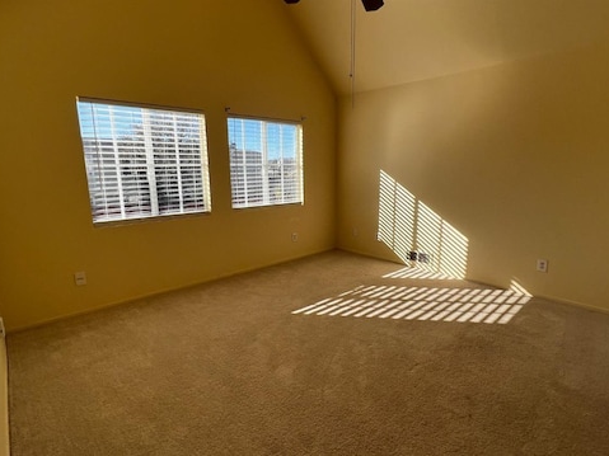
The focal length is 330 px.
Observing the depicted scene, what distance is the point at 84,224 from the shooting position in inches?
116

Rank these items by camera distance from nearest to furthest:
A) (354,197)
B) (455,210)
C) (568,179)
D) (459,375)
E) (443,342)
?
(459,375), (443,342), (568,179), (455,210), (354,197)

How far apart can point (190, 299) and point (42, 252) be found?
1250 mm

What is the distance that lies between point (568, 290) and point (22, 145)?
187 inches

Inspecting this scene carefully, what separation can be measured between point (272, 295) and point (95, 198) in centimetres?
183

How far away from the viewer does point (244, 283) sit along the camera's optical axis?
3.71 meters

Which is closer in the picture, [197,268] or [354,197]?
[197,268]

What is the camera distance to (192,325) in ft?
8.97

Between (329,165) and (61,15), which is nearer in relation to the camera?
(61,15)

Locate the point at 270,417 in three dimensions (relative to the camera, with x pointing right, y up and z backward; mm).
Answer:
(-175, -977, -1725)

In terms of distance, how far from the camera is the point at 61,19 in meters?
2.66

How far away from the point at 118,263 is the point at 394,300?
264 cm

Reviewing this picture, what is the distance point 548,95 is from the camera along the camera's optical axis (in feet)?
9.48

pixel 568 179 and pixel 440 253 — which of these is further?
pixel 440 253

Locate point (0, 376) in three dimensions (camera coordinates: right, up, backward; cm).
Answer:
(-161, -79, -181)

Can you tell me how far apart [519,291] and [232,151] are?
11.1 ft

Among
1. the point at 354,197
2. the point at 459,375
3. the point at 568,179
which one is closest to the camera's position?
the point at 459,375

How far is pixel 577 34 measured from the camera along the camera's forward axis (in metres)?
2.62

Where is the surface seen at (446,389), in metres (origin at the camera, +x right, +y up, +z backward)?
(0.82, -0.93, -1.90)

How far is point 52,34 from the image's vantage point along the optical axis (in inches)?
104

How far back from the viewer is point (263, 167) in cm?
418

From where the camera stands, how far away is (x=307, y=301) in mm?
3201

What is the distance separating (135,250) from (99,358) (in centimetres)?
120
